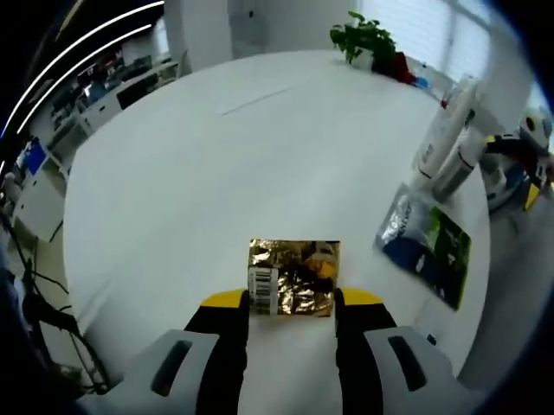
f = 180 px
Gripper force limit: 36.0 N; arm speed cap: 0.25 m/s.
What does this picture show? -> A gripper reaches toward a shiny packet on a white table, with another packet, bottles and a plant further off in a room.
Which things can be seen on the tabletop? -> Gold packet, blue and green packet, white bottles, potted plant
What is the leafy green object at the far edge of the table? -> It is a potted plant.
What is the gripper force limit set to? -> 36.0 N
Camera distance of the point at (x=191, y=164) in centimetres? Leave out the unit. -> 24.5
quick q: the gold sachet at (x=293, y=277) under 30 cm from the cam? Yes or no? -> Yes
